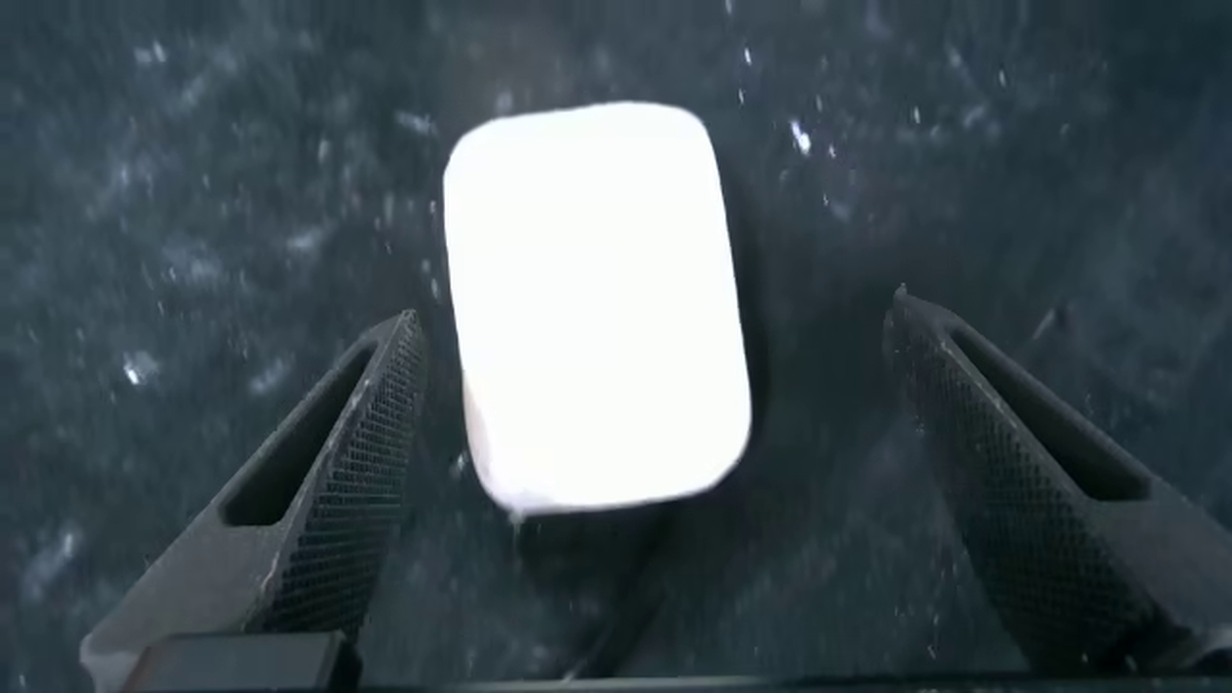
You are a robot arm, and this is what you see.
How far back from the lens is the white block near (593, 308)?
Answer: Somewhere near 13.3 centimeters.
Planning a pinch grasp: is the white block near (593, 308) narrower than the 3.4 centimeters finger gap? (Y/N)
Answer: N
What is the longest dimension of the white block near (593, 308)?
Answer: I make the white block near (593, 308) about 8.9 centimeters.
